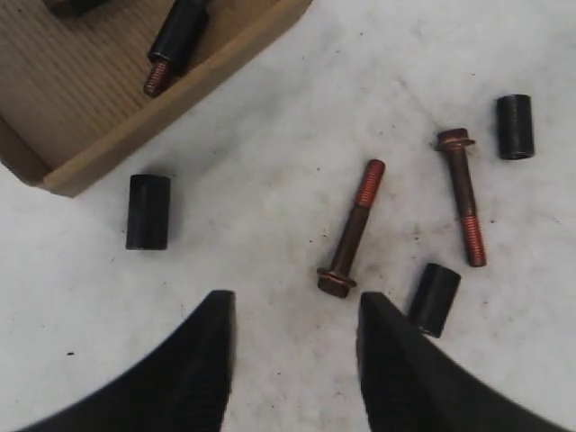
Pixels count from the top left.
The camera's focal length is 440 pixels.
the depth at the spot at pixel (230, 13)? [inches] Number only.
9
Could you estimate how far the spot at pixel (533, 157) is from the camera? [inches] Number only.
10
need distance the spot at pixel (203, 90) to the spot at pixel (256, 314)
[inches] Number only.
4
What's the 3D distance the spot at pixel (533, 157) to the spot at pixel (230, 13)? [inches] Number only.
8
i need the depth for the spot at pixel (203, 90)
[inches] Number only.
9
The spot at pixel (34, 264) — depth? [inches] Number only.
8
